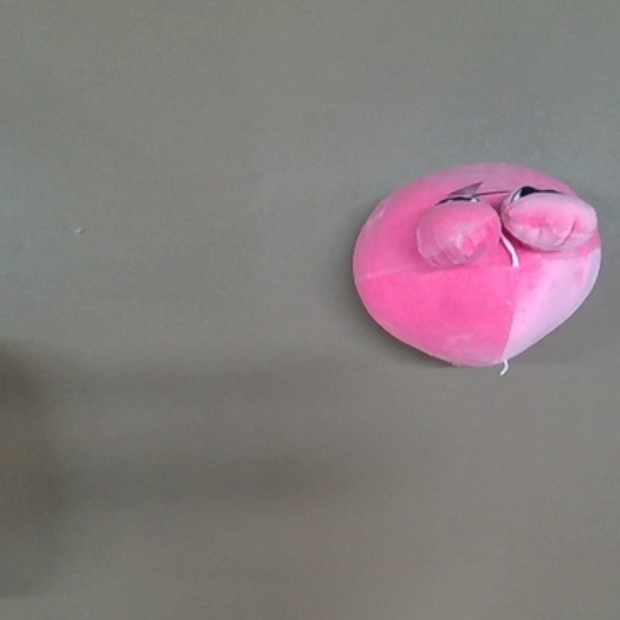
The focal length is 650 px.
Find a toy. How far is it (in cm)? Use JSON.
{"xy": [476, 256], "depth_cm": 40.0}
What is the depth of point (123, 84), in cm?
54.9
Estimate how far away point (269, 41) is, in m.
0.540
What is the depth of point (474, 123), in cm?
54.9
